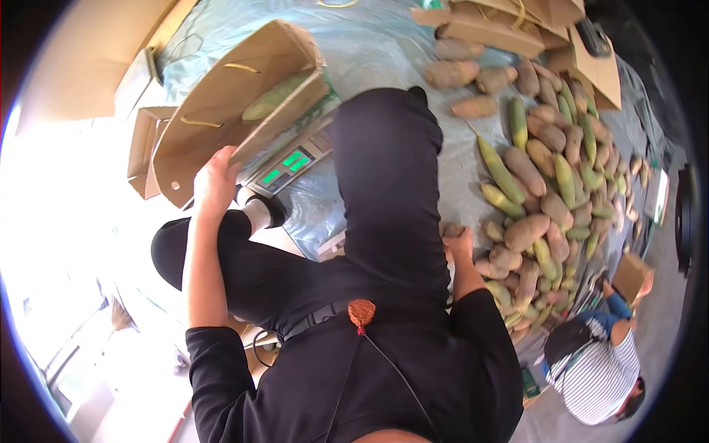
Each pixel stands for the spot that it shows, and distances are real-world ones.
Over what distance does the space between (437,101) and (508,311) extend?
0.793 m

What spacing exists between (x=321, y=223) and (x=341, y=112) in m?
0.515

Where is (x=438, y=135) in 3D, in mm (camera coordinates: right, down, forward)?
(95, -89, 213)

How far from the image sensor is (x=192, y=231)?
281mm

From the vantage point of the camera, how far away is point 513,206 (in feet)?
1.780

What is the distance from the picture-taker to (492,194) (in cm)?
57.1

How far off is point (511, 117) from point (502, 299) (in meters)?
0.615

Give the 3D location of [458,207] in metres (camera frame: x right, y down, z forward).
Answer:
(0.342, -0.040, 0.646)

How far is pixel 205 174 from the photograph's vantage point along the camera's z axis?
0.943 ft

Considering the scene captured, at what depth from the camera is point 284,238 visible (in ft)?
2.595

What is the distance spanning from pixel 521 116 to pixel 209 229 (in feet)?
2.667

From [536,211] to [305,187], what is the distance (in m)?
0.741

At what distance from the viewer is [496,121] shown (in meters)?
0.542

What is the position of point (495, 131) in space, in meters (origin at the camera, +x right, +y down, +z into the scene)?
(0.461, -0.279, 0.558)

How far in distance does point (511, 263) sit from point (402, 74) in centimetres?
68.0

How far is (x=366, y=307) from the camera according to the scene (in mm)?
278

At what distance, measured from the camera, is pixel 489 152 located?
548 millimetres

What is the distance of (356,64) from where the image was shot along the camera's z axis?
1.785 ft
